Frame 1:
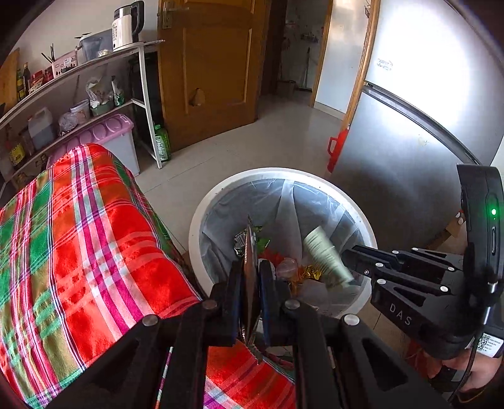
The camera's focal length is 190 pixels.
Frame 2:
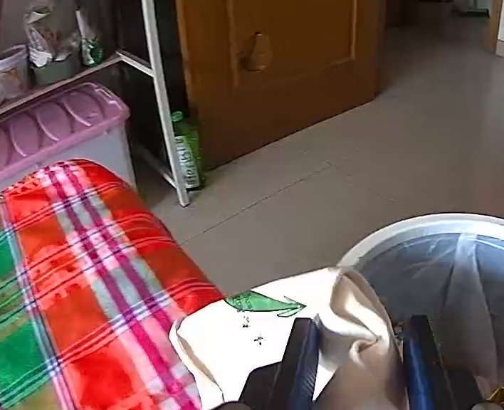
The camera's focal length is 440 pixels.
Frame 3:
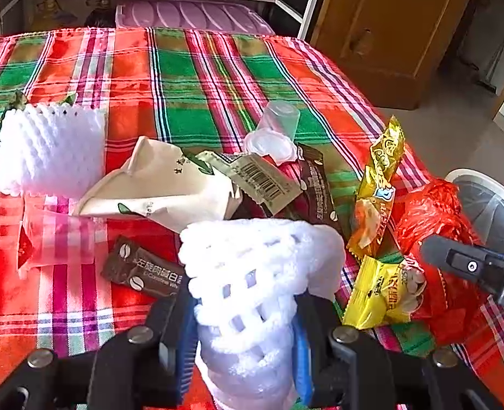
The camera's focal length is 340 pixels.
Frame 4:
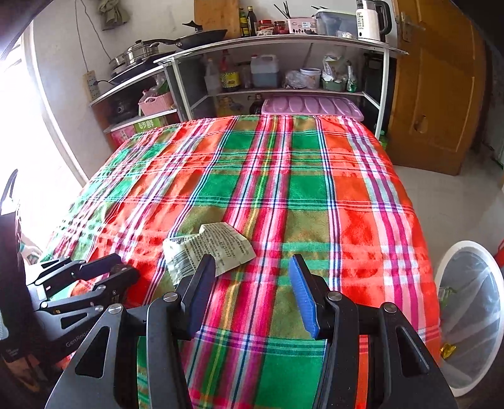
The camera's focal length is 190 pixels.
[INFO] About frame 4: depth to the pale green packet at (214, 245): 0.164m.
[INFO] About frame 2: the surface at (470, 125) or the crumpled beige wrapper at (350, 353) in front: The crumpled beige wrapper at (350, 353).
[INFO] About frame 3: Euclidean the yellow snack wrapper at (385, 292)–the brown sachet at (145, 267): 0.132m.
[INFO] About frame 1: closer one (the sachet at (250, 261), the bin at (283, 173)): The sachet.
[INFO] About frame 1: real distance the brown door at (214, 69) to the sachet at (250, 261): 1.251m.
